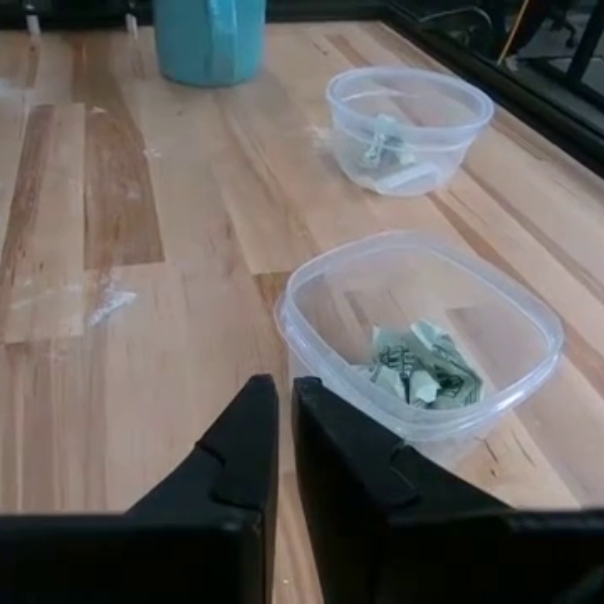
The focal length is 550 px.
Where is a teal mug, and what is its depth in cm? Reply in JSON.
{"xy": [208, 31], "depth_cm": 45.1}
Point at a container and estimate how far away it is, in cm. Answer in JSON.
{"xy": [400, 128], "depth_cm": 31.9}
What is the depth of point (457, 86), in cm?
36.6
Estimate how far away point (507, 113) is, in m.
0.470
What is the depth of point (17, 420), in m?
0.218
